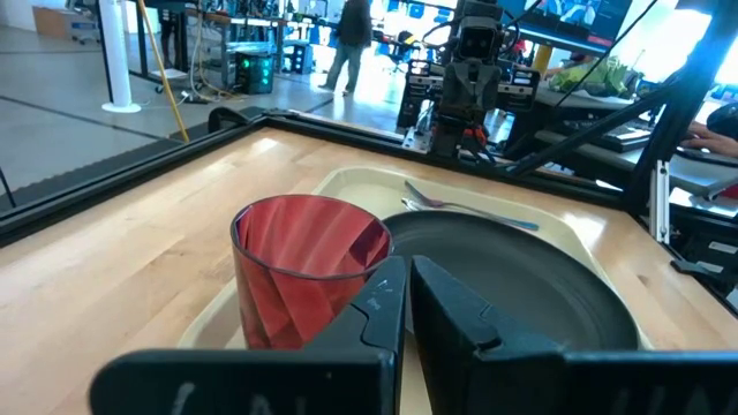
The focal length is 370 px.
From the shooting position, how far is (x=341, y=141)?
2.510ft

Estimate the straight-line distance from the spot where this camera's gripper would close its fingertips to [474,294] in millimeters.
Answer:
35

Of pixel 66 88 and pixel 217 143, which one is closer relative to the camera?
pixel 217 143

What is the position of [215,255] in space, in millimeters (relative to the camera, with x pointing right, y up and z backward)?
(-155, -43, -368)

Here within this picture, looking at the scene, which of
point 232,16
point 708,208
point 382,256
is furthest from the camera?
point 232,16

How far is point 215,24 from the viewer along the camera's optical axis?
191.45 inches

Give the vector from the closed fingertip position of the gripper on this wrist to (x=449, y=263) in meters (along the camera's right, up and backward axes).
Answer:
(0.074, -0.037, -0.295)

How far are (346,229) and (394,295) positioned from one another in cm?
17.0

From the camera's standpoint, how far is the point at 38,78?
3.732 metres

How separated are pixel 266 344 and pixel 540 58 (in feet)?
4.753

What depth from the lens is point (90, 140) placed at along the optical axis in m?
2.735

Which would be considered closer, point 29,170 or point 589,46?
point 589,46

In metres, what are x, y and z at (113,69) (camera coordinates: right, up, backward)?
(-2.400, 1.317, -3.430)

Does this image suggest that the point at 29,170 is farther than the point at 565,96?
Yes

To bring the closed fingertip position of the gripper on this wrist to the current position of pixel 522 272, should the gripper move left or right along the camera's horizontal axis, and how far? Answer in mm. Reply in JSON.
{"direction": "right", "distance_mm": 154}

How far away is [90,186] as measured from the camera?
0.417m

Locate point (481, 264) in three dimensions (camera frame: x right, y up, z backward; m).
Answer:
(0.121, -0.059, -0.413)

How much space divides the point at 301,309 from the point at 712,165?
1087 mm

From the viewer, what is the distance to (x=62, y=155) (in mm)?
2449

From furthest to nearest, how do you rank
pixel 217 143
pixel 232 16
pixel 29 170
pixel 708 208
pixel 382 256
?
pixel 232 16, pixel 29 170, pixel 708 208, pixel 217 143, pixel 382 256

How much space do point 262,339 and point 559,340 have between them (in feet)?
0.864

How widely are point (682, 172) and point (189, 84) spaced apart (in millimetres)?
5009

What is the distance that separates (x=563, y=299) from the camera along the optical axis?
1.222 feet

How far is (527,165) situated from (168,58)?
5239mm

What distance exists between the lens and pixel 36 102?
315.1 cm

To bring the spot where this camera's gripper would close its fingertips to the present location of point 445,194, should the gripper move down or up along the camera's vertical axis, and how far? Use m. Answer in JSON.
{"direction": "up", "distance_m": 0.046}

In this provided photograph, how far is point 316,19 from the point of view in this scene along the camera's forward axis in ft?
16.700
